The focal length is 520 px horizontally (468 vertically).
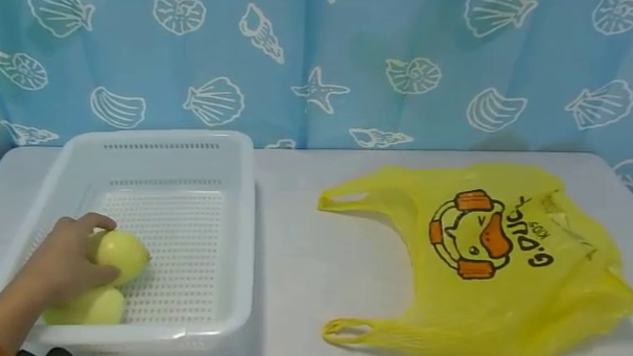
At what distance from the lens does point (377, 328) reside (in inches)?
23.94

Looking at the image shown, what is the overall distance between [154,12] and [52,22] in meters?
0.146

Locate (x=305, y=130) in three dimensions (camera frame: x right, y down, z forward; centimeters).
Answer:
(-1.8, -8.7, 85.6)

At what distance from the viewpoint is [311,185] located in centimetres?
82.7

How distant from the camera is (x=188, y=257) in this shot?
2.233ft

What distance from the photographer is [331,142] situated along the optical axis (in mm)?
880

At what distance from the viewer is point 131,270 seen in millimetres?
608

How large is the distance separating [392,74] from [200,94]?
0.296 metres

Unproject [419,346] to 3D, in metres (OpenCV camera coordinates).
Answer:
(0.106, 0.195, 0.593)

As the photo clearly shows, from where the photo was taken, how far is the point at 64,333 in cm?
51.4

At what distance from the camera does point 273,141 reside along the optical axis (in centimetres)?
86.4

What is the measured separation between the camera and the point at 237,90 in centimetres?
78.5

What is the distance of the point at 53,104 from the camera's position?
0.785m

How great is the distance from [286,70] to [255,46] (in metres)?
0.062

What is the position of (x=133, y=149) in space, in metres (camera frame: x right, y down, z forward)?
(-0.265, -0.045, 0.727)

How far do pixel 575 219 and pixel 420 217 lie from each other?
18.5cm

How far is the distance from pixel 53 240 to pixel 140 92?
13.16 inches
